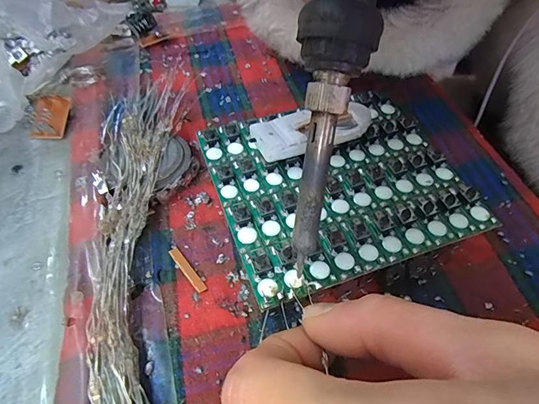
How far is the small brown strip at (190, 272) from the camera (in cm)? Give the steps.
Endpoints: (171, 248), (204, 291)
True span: about 2.0 cm
Span in pixels = sqrt((204 - 171)^2 + (291 - 248)^2) = 54 px
Focal length: about 390 px
Distance from the camera = focal length * true span / span in pixels = 390 * 2.0 / 54 = 14.4 cm
